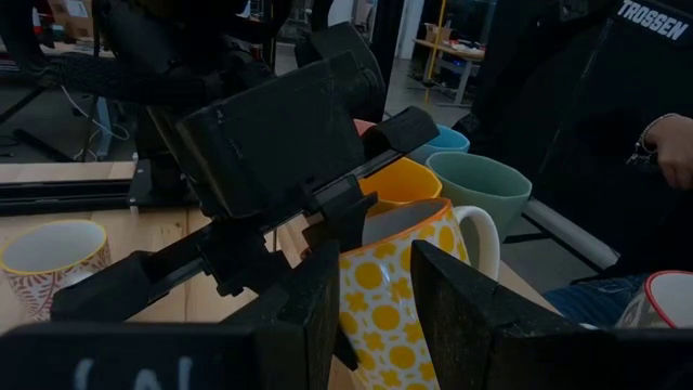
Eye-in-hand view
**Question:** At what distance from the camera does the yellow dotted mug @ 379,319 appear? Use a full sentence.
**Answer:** From where the picture was taken, the yellow dotted mug @ 379,319 is about 0.162 m away.

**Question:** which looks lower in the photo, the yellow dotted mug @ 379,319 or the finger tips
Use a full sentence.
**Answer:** In the photo, the yellow dotted mug @ 379,319 appears lower than the finger tips.

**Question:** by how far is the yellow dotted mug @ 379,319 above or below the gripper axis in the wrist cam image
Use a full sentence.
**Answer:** For the arm to point straight at the yellow dotted mug @ 379,319, its up/down shift in the gripper's own frame is 0.052 m down.

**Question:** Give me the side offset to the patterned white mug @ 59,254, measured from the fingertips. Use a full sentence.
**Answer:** The sideways correction needed to align the end effector with the patterned white mug @ 59,254 is 0.310 m to the left.

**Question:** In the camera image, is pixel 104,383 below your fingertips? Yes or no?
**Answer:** Yes.

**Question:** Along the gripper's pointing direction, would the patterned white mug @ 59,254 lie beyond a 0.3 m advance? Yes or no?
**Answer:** no

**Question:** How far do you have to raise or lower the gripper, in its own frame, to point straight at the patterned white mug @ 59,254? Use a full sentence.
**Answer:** The up/down move of the end effector in its own frame that lines it up with the patterned white mug @ 59,254 is 0.120 m down.

